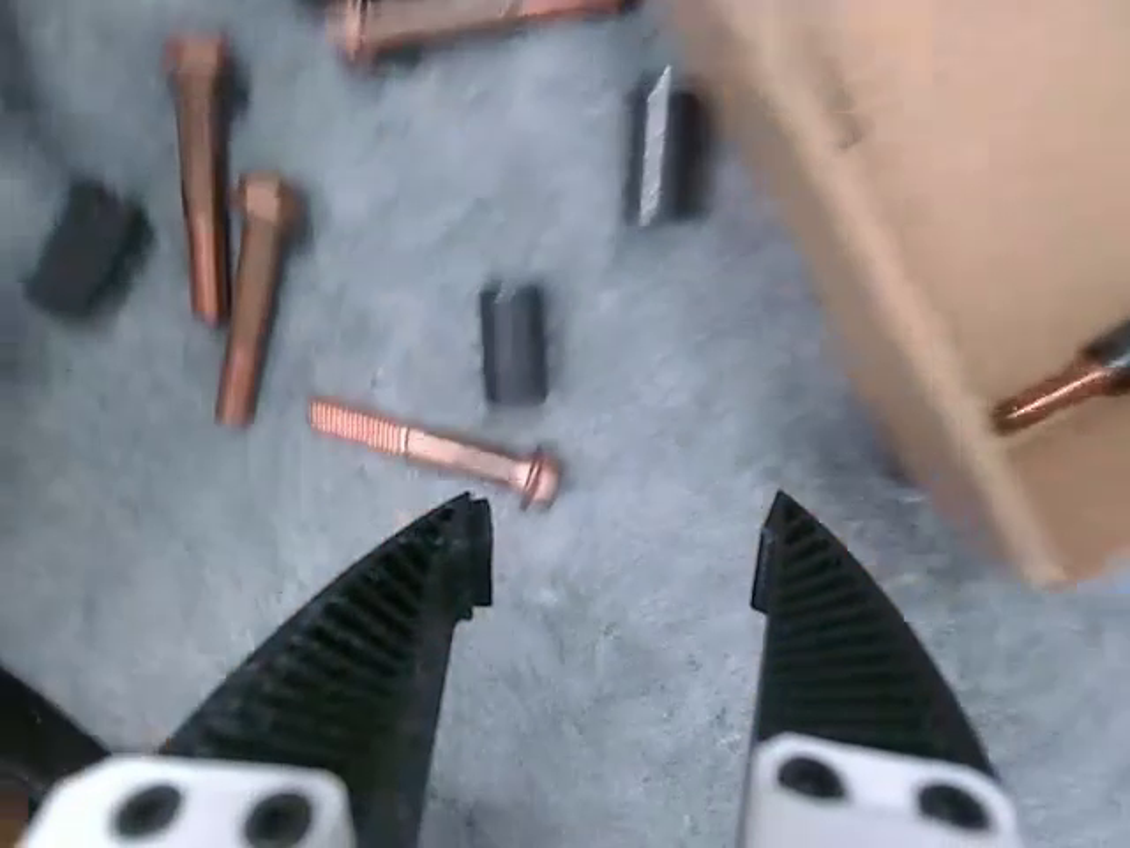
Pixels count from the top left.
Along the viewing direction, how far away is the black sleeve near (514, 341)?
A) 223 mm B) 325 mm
A
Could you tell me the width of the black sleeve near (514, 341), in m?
0.018 m
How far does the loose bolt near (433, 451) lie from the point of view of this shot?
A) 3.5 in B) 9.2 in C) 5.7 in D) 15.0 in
B
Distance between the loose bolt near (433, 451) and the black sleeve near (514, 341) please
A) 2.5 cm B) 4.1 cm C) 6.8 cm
B
